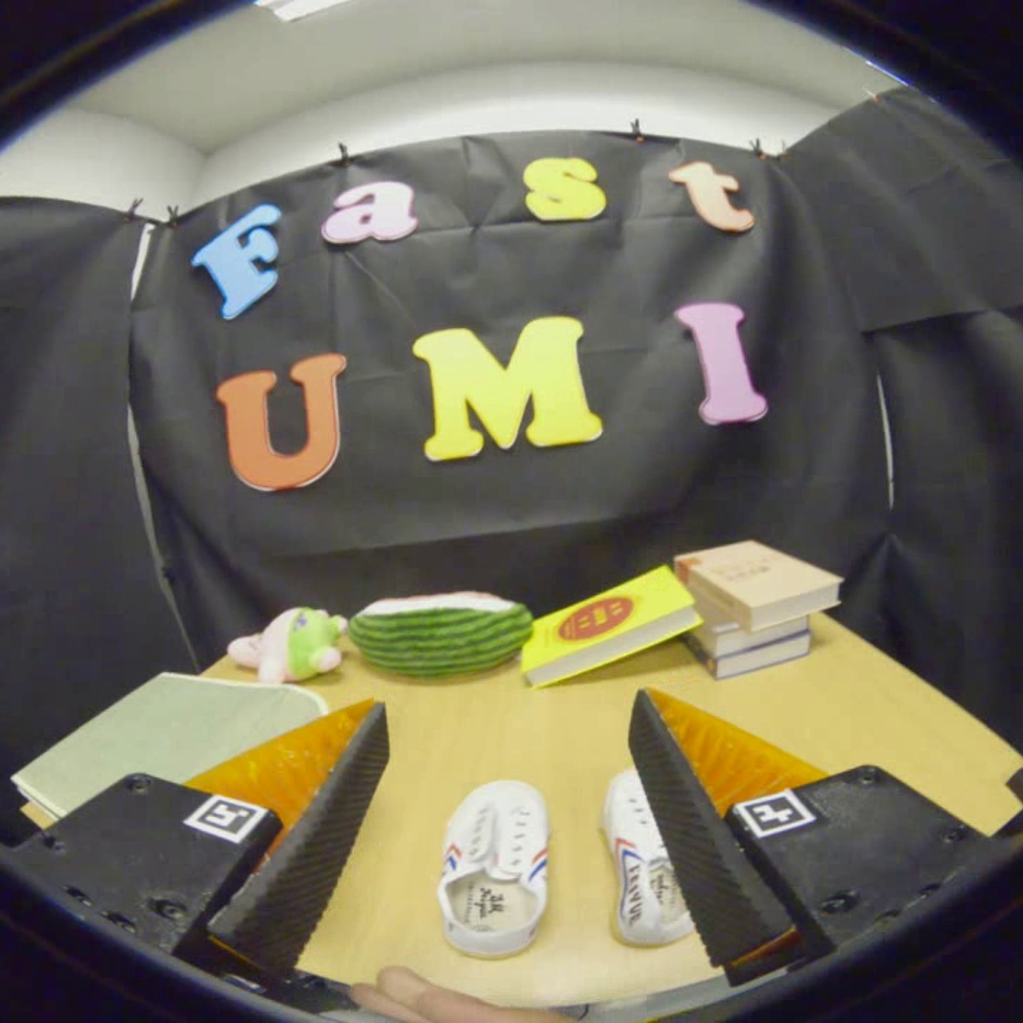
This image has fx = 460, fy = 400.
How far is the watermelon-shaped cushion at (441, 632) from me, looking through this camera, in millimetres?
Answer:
~656 mm.
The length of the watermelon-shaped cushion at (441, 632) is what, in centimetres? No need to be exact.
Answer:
~29 cm.
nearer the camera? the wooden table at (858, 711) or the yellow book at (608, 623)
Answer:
The wooden table.
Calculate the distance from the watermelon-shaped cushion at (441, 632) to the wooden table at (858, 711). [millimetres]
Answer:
~600 mm.
